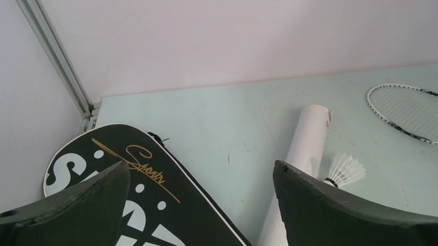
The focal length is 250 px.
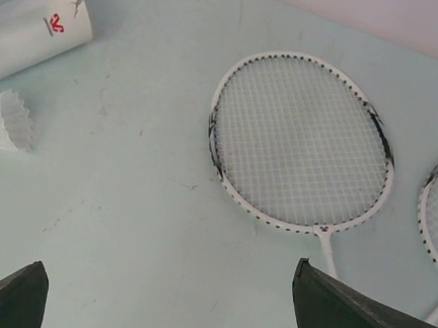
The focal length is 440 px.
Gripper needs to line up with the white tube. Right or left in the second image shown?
left

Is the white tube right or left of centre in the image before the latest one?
right

